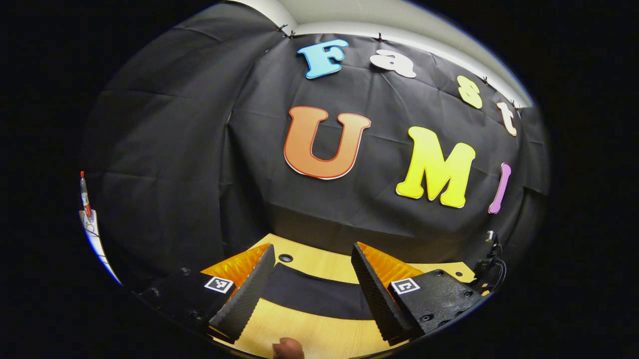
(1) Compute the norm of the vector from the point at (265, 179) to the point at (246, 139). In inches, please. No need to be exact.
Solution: It comes to 8 inches.
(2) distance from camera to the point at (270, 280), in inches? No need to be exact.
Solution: Roughly 14 inches from the viewpoint.
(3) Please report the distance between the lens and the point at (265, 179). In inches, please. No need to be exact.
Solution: Somewhere near 23 inches.
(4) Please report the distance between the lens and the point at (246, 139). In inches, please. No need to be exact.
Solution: The camera is 23 inches from the point at (246, 139).
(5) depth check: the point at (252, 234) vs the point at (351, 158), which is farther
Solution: Probably the point at (252, 234).
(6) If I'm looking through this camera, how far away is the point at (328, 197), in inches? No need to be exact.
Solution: Close to 22 inches.
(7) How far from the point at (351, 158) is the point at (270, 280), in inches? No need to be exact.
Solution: Somewhere around 20 inches.
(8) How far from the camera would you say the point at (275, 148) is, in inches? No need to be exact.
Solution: The depth is 23 inches.
